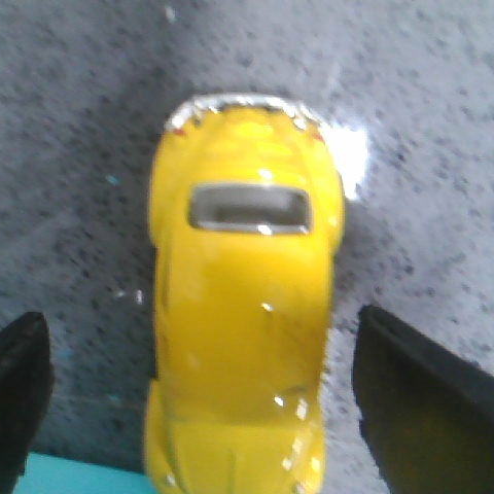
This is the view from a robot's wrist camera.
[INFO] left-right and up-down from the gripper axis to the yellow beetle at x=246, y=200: 10 mm to the right, 41 mm up.
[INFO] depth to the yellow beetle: 102 mm.
